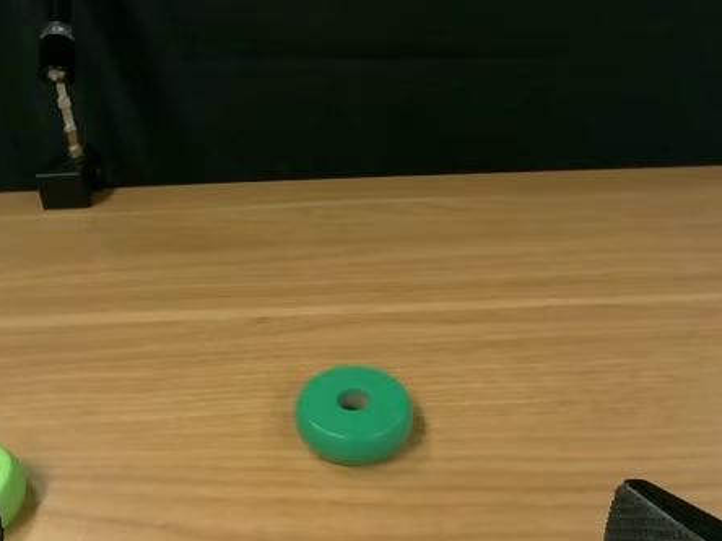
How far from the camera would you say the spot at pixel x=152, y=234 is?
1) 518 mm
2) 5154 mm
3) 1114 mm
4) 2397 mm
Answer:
1)
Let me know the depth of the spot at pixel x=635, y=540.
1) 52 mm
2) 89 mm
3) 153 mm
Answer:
2)
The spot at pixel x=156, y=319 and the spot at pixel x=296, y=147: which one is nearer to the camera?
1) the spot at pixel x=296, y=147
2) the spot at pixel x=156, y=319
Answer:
2)
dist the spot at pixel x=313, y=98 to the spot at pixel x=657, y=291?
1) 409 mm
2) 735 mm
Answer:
1)
